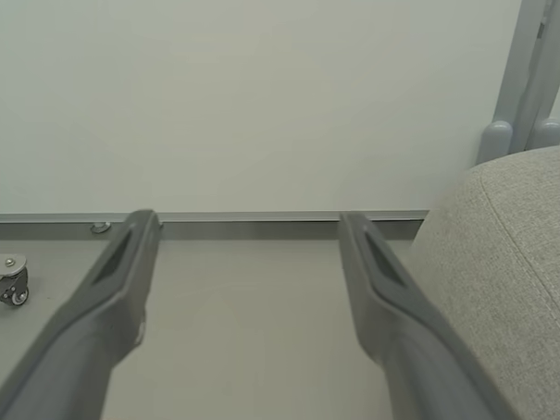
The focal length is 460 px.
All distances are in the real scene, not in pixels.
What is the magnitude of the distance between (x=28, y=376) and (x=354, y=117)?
2.113ft

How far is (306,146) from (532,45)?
325 millimetres

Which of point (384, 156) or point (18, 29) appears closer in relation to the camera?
point (18, 29)

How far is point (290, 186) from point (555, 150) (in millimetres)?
402

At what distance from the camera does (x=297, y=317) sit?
0.697 metres

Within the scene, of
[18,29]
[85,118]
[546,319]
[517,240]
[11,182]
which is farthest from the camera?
[11,182]

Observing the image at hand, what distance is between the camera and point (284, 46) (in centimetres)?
60.8

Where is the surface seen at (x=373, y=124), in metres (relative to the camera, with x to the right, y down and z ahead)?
(0.136, -0.126, 0.679)

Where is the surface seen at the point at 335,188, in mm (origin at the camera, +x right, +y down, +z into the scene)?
(89, -35, 747)

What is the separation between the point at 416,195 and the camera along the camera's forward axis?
2.479ft

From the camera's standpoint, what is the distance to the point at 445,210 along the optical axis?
426mm

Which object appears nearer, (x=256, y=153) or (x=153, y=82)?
(x=153, y=82)

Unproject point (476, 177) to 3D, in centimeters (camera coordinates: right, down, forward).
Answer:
(17.2, -2.9, 41.8)

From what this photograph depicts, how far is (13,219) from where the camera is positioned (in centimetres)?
79.4

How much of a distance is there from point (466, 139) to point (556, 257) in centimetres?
41.4

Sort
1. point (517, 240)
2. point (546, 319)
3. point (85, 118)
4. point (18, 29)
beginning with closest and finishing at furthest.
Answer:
point (546, 319) < point (517, 240) < point (18, 29) < point (85, 118)

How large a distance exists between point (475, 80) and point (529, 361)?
45.9 cm

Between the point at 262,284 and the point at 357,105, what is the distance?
319 millimetres

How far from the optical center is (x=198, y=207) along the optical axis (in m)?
0.774

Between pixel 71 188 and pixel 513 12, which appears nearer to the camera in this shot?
pixel 513 12

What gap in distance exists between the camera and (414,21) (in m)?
0.592

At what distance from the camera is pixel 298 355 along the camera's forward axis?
64.3 cm

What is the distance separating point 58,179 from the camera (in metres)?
0.737
